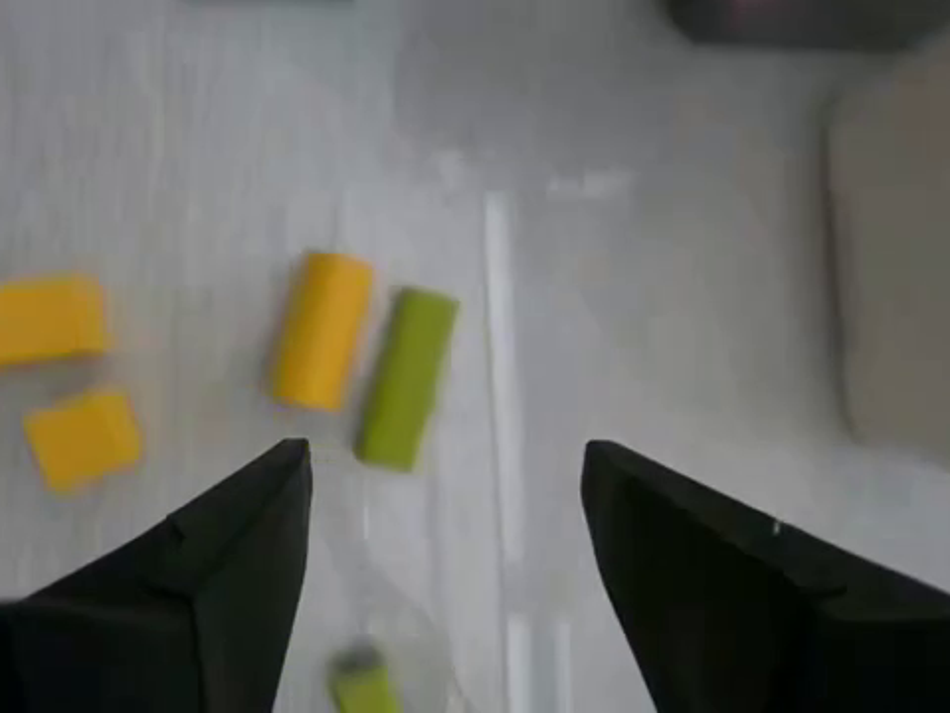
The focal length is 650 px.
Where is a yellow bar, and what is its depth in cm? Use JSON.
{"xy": [323, 329], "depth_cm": 24.8}
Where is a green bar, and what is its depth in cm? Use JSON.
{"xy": [408, 373], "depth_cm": 26.8}
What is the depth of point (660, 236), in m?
0.301
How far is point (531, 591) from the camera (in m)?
0.292
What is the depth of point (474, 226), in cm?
28.9
